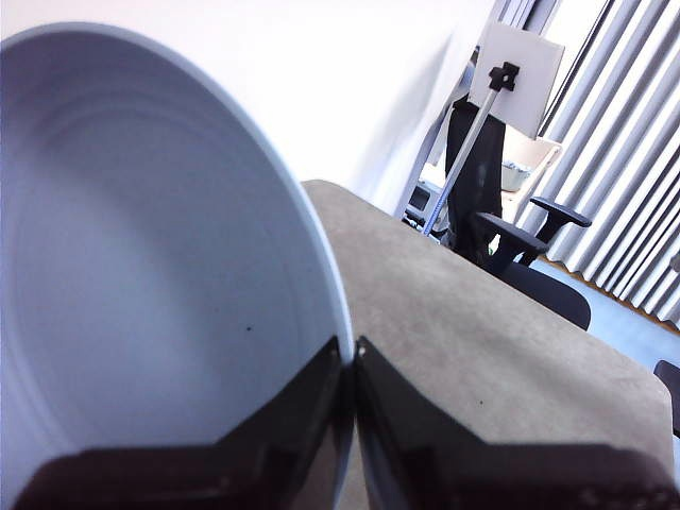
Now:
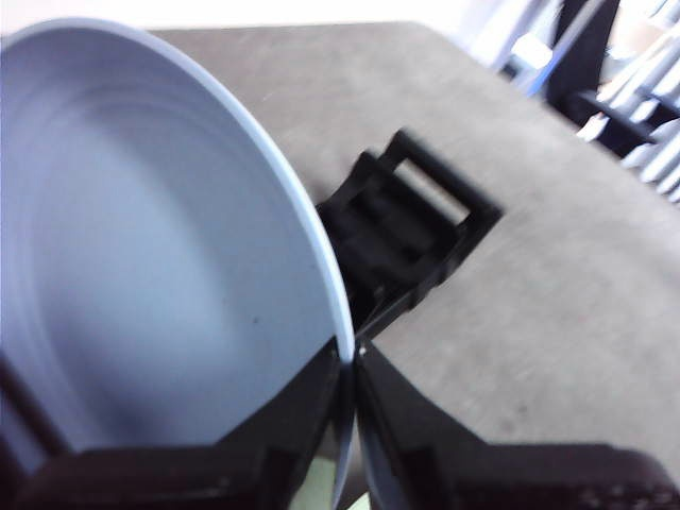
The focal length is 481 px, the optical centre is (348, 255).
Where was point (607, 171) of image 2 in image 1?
[487, 291]
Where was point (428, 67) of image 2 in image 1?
[325, 220]
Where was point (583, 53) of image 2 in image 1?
[477, 174]
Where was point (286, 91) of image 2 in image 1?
hidden
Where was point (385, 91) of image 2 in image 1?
hidden
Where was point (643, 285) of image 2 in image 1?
[517, 396]
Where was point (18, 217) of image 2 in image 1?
out of view
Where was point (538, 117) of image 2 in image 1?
[425, 250]
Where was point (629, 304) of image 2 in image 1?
[502, 417]
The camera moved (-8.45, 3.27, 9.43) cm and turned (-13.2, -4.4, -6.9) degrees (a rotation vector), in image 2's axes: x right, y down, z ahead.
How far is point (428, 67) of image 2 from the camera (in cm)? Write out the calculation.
Match in image 1: (325, 220)
Lens distortion: small
With the camera's turn undone = (325, 220) rotated by (13.2, 4.4, 6.9) degrees = (373, 104)
Parallax in x = 373 - 428 = -55 px
Pixels from centre = 373 - 348 = 25 px
Depth = (focal length * move right - pixels from centre * move ahead) / parallax = (481 * (-8.45) - 25 * 9.43) / (-55) = (-4064.45 - 235.75) / (-55) = -4300.2 / (-55) = 78.2 cm
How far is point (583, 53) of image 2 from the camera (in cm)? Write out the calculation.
Match in image 1: (477, 174)
Lens distortion: small
With the camera's turn undone = (477, 174) rotated by (13.2, 4.4, 6.9) degrees = (544, 70)
Parallax in x = 544 - 583 = -39 px
Pixels from centre = 544 - 348 = 196 px
Depth = (focal length * move right - pixels from centre * move ahead) / parallax = (481 * (-8.45) - 196 * 9.43) / (-39) = (-4064.45 - 1848.28) / (-39) = -5912.73 / (-39) = 151.6 cm
